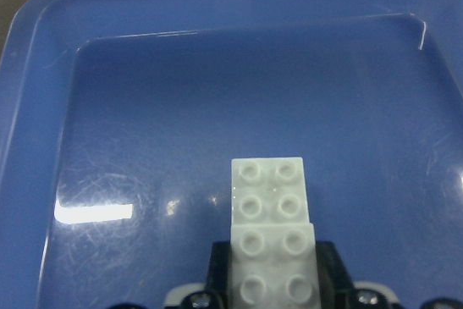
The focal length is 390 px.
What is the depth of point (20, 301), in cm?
15.8
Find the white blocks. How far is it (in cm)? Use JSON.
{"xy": [273, 247], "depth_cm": 14.5}
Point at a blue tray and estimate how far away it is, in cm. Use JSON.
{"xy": [22, 91], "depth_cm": 18.9}
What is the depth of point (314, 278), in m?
0.14
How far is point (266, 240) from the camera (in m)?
0.15
